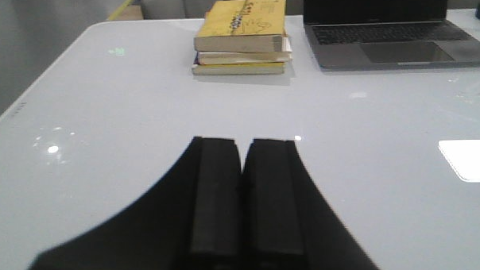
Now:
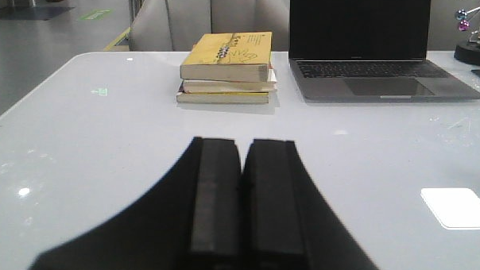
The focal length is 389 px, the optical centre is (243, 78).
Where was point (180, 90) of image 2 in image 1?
[196, 62]
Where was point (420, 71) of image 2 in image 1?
[440, 34]
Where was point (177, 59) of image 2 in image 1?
[191, 27]
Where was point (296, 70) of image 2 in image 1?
[311, 36]
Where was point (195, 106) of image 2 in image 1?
[210, 78]
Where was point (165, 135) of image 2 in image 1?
[183, 110]
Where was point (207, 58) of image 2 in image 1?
[220, 29]
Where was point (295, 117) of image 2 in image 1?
[311, 88]
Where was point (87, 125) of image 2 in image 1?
[106, 101]
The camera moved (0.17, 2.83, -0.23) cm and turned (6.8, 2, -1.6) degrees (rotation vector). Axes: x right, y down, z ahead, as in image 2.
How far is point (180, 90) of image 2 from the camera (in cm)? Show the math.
In image 1: (196, 62)
Lens distortion: small
Corrected for the turn = (196, 62) rotated by (-6.8, -2, 1.6) degrees = (182, 107)
Parallax in y = 107 - 90 = 17 px
Pixels from centre = 107 - 78 = 29 px
Depth = (focal length * move down - pixels from centre * move ahead) / parallax = (389 * 2.83 - 29 * (-0.23)) / 17 = (1100.87 - (-6.67)) / 17 = 1107.54 / 17 = 65.1 cm
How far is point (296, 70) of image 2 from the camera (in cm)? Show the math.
In image 1: (311, 36)
Lens distortion: small
Corrected for the turn = (311, 36) rotated by (-6.8, -2, 1.6) degrees = (297, 84)
Parallax in y = 84 - 70 = 14 px
Pixels from centre = 84 - 78 = 6 px
Depth = (focal length * move down - pixels from centre * move ahead) / parallax = (389 * 2.83 - 6 * (-0.23)) / 14 = (1100.87 - (-1.38)) / 14 = 1102.25 / 14 = 78.7 cm
